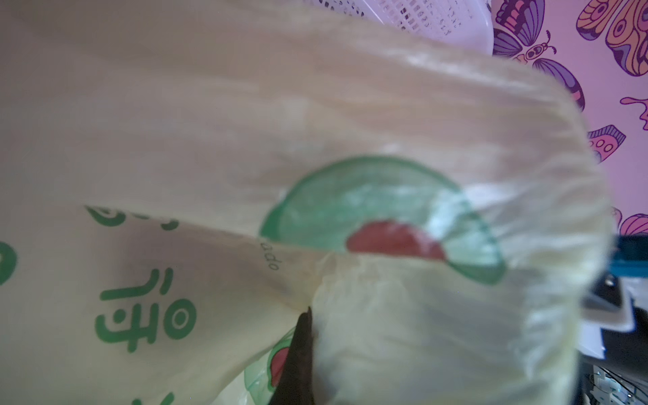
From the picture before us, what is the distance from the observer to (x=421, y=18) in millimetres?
356

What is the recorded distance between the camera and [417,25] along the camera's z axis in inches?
14.40

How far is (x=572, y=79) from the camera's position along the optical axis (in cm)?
51.3

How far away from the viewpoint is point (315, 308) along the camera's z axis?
9.2 cm

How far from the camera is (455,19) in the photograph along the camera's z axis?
1.131 feet

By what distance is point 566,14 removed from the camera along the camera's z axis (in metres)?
0.50

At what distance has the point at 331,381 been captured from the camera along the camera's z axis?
0.213 feet

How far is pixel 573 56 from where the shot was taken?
0.51m
